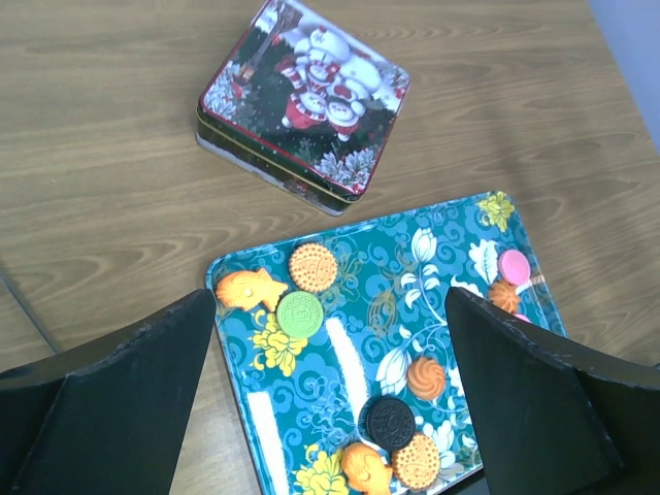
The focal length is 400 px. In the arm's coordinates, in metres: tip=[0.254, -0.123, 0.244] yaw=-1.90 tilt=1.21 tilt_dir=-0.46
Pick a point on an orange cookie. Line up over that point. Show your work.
Orange cookie: at (312, 263)
Where the gripper would land: (247, 337)
Gap right in the picture: about 0.058 m
Gap up in the picture: about 0.071 m
Picture right, in the arm's axes = (cos(yaw), sin(yaw)) = (cos(-1.90), sin(-1.90)) = (-0.323, -0.946)
Picture up, in the arm's axes = (-sin(yaw), cos(yaw)) = (0.946, -0.323)
Move = gap right * picture right + gap up * picture up = 0.058 * (-0.323, -0.946) + 0.071 * (0.946, -0.323) = (0.048, -0.078) m
Target = tip + move = (0.254, -0.123) + (0.048, -0.078) = (0.302, -0.201) m
Length of the move = sqrt(0.048^2 + (-0.078)^2) = 0.092 m
Already lined up (within 0.02 m)? 0.092 >= 0.02, so no
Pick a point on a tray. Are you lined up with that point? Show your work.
Tray: at (303, 391)
Where the gripper would land: (247, 337)
Gap right in the picture: about 0.053 m
Gap up in the picture: about -0.048 m
Picture right, in the arm's axes = (cos(yaw), sin(yaw)) = (cos(-1.90), sin(-1.90)) = (-0.323, -0.946)
Picture up, in the arm's axes = (-sin(yaw), cos(yaw)) = (0.946, -0.323)
Move = gap right * picture right + gap up * picture up = 0.053 * (-0.323, -0.946) + (-0.048) * (0.946, -0.323) = (-0.063, -0.035) m
Target = tip + move = (0.254, -0.123) + (-0.063, -0.035) = (0.191, -0.158) m
Length of the move = sqrt((-0.063)^2 + (-0.035)^2) = 0.072 m
Lined up (within 0.02 m)? 0.072 >= 0.02, so no
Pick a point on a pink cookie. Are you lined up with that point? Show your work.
Pink cookie: at (514, 267)
Where the gripper would land: (247, 337)
Gap right in the picture: about 0.312 m
Gap up in the picture: about 0.086 m
Picture right, in the arm's axes = (cos(yaw), sin(yaw)) = (cos(-1.90), sin(-1.90)) = (-0.323, -0.946)
Picture up, in the arm's axes = (-sin(yaw), cos(yaw)) = (0.946, -0.323)
Move = gap right * picture right + gap up * picture up = 0.312 * (-0.323, -0.946) + 0.086 * (0.946, -0.323) = (-0.019, -0.323) m
Target = tip + move = (0.254, -0.123) + (-0.019, -0.323) = (0.235, -0.446) m
Length of the move = sqrt((-0.019)^2 + (-0.323)^2) = 0.324 m
Lined up (within 0.02 m)? 0.324 >= 0.02, so no
